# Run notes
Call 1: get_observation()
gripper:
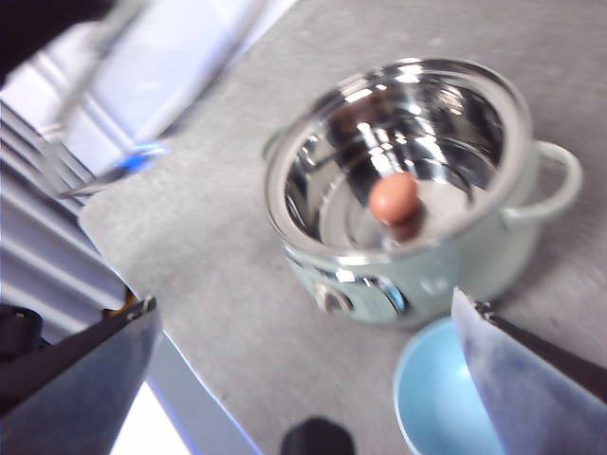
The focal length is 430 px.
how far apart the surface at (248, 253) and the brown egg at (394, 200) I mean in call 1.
23.7 cm
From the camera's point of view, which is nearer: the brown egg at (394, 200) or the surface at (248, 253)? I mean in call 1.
The brown egg at (394, 200)
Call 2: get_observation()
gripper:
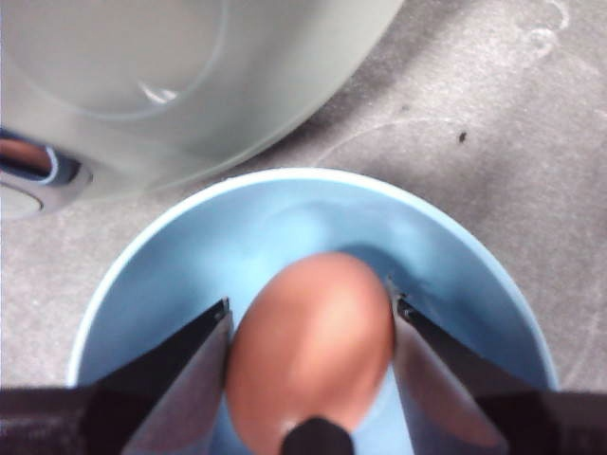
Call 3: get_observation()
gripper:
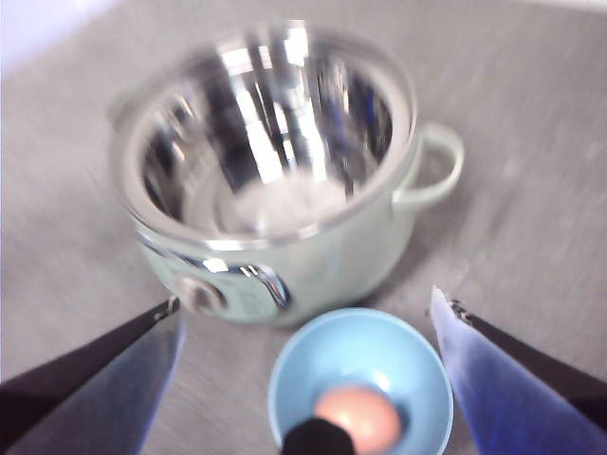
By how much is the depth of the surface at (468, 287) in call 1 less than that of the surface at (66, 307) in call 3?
7.3 cm
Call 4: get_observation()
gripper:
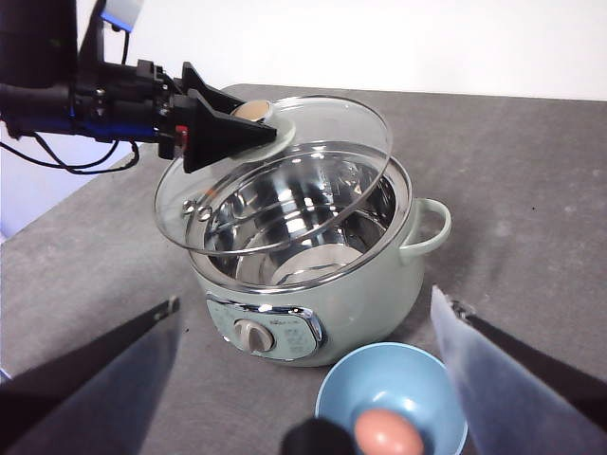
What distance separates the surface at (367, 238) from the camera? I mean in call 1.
46.5 cm
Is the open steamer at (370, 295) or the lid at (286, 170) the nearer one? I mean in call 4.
The open steamer
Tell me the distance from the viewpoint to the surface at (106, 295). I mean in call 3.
42.3 cm
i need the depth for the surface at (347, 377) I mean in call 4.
38.4 cm
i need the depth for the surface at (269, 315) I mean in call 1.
49.5 cm
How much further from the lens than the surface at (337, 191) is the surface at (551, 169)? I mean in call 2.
4.2 cm
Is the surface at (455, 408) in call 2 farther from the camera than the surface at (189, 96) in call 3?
No
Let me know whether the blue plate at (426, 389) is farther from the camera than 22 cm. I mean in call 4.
Yes
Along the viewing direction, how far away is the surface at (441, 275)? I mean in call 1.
32.8 cm
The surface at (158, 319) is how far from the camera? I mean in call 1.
12.4 cm
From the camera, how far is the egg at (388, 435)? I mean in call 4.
34.5 cm
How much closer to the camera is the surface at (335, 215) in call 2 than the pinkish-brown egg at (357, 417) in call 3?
16.7 cm
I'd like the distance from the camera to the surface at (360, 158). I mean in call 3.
41.5 cm
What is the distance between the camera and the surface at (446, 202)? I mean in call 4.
59.3 cm
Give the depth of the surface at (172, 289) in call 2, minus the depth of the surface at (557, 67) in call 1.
-40.3 cm
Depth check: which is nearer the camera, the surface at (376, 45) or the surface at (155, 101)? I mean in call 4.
The surface at (155, 101)
